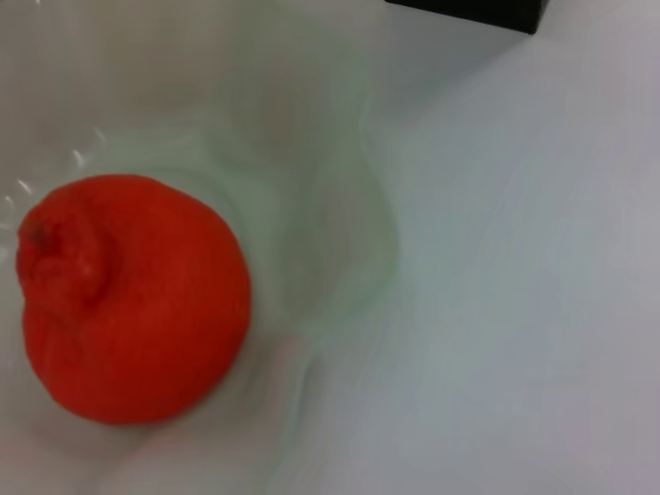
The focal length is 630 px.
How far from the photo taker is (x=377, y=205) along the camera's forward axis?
191 millimetres

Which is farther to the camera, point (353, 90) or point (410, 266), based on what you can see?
point (410, 266)

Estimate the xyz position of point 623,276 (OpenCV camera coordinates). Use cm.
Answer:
(10.6, 0.9, 22.3)

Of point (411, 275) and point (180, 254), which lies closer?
point (180, 254)

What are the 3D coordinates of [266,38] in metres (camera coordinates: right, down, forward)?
(-0.021, -0.079, 0.235)

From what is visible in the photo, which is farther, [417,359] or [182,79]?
[182,79]

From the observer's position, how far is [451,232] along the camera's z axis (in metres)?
0.241

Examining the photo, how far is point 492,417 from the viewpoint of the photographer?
0.212 m

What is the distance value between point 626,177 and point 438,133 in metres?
0.073

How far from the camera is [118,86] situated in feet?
0.885

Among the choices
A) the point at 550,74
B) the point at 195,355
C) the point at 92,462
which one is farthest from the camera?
the point at 550,74

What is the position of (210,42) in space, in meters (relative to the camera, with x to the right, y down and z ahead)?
(-0.044, -0.083, 0.251)

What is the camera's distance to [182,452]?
0.699 ft

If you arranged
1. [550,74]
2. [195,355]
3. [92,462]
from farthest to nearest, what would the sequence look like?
[550,74], [92,462], [195,355]

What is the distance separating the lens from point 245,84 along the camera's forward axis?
0.251 meters

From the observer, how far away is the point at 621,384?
209 millimetres

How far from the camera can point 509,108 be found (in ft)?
0.848

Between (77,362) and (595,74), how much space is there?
0.223m

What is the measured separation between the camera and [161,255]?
202 millimetres

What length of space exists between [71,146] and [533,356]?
20.8 centimetres

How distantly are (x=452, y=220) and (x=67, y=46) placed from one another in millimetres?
171

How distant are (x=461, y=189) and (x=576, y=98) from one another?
61mm
